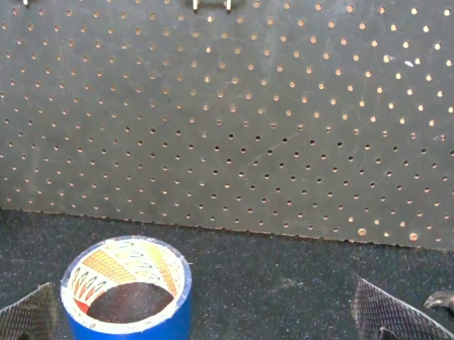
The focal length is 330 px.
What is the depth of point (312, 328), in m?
0.257
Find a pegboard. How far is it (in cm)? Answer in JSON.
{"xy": [302, 117], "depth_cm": 30.2}
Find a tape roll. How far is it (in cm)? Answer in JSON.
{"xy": [127, 261], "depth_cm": 27.8}
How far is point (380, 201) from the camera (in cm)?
32.3
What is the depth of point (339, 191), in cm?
32.4
